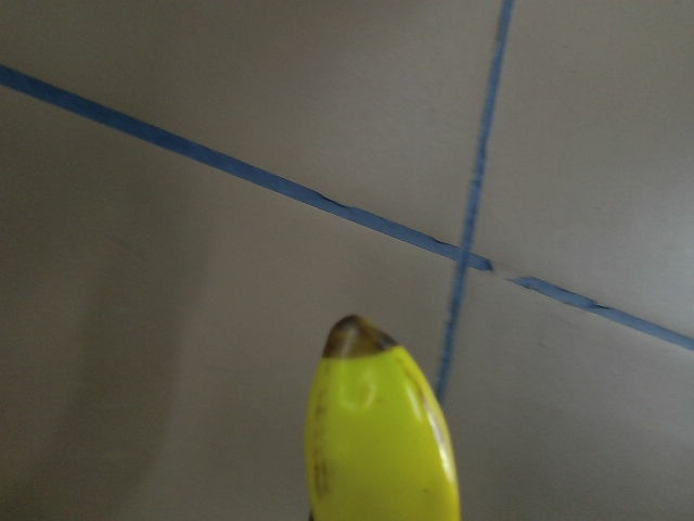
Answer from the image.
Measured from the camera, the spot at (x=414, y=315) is 334 mm away.
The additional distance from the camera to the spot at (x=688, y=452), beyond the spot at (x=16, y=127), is 158 mm.
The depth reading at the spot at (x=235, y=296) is 292 mm.
